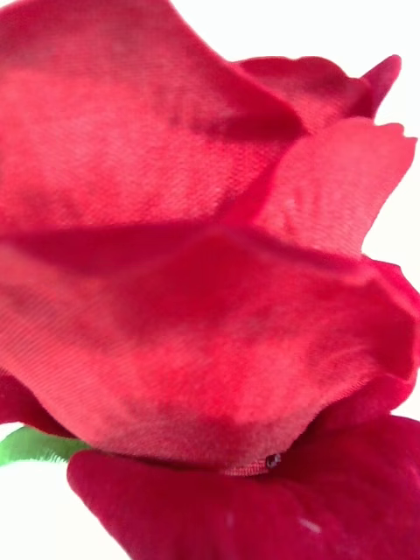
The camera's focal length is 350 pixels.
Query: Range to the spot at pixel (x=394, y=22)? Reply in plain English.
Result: 279 mm or so.
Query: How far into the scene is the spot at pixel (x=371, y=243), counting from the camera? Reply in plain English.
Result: Its depth is about 272 mm.
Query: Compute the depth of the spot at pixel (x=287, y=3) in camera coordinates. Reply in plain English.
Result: Maybe 269 mm.
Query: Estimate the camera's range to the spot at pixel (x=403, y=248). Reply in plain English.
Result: Close to 273 mm.
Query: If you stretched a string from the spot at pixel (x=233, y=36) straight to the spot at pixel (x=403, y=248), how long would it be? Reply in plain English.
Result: It's about 214 mm.
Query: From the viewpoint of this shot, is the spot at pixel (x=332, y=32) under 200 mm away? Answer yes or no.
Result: no
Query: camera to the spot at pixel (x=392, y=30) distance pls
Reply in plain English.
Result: That's 279 mm.
